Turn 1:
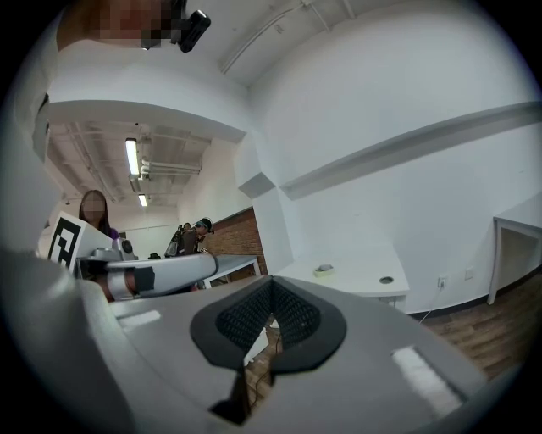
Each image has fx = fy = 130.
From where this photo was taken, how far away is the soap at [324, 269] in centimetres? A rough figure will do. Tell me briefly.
69 centimetres from the camera.
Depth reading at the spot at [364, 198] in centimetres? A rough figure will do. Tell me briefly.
The camera is 84 centimetres from the spot at [364, 198].
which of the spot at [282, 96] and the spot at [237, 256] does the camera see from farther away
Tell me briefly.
The spot at [237, 256] is farther.
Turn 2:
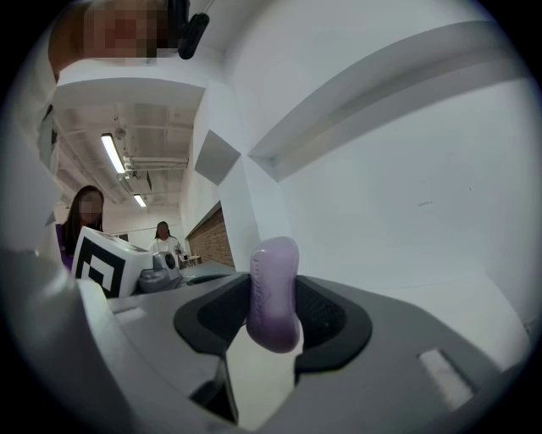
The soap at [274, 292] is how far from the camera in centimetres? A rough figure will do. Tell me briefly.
Roughly 9 centimetres.
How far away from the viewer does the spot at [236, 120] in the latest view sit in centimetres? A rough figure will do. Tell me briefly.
The spot at [236, 120] in the latest view sits about 61 centimetres away.
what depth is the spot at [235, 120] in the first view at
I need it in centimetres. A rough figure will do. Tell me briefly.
The spot at [235, 120] in the first view sits about 111 centimetres away.
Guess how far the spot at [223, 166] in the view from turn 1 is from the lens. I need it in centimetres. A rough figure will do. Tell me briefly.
The camera is 195 centimetres from the spot at [223, 166] in the view from turn 1.
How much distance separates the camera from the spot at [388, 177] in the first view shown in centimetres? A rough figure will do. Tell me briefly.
About 70 centimetres from the camera.
